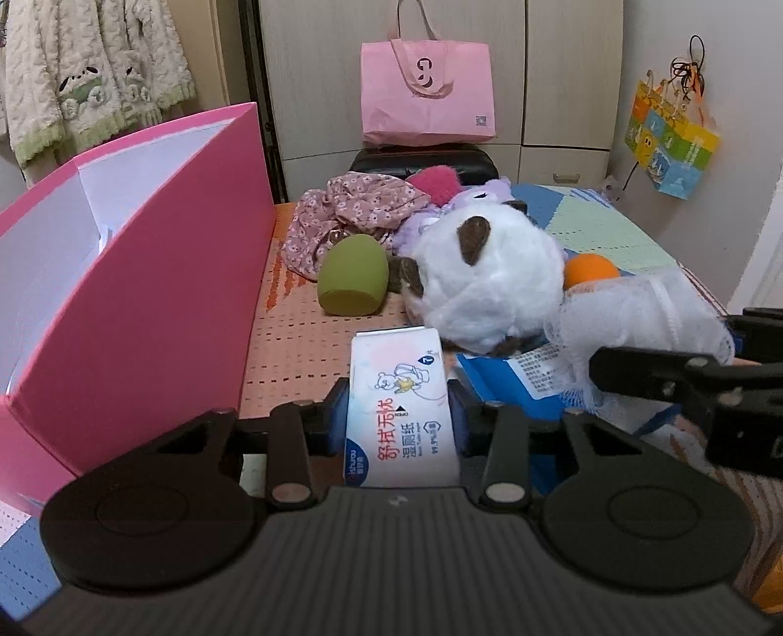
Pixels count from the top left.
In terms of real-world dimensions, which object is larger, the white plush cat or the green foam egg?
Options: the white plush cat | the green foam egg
the white plush cat
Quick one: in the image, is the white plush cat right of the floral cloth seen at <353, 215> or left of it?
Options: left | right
right
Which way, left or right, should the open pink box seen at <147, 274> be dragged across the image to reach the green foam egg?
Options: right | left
right
